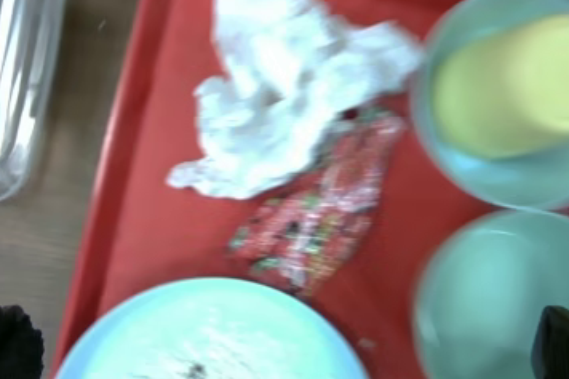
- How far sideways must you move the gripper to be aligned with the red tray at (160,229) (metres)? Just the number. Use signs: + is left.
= 0.075
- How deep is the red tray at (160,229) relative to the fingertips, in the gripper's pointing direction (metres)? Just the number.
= 0.187
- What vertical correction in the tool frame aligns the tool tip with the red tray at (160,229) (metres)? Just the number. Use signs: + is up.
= -0.107
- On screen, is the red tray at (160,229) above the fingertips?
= yes
